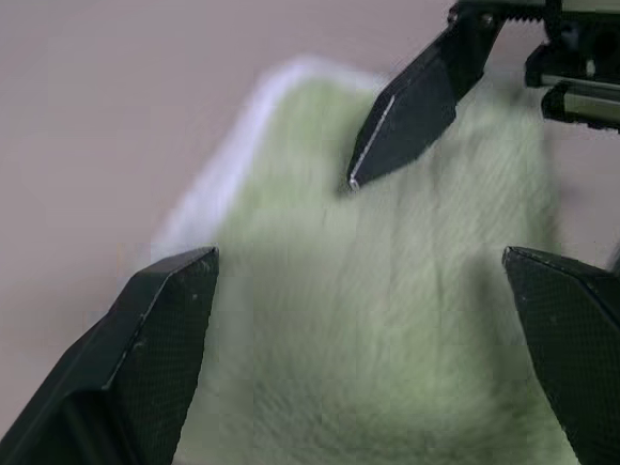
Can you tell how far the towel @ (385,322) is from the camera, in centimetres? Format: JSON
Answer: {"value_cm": 9.8}
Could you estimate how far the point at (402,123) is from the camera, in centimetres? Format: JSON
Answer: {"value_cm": 12.8}
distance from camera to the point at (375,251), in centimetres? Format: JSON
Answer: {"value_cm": 11.6}
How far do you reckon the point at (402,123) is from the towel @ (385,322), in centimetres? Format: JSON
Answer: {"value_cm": 6.3}
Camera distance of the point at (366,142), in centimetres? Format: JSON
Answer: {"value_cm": 12.3}
